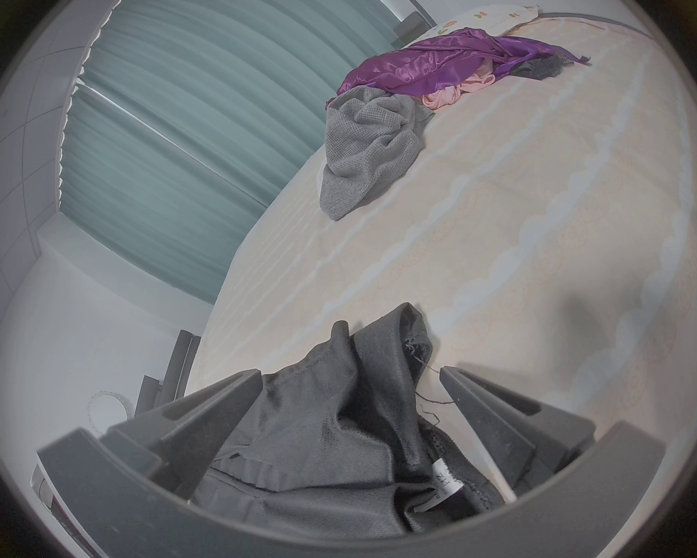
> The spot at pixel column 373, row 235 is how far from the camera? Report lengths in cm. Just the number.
20.5
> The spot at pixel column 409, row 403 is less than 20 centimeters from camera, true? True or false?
True
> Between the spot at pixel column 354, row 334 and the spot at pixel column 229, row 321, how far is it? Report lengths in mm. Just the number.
504
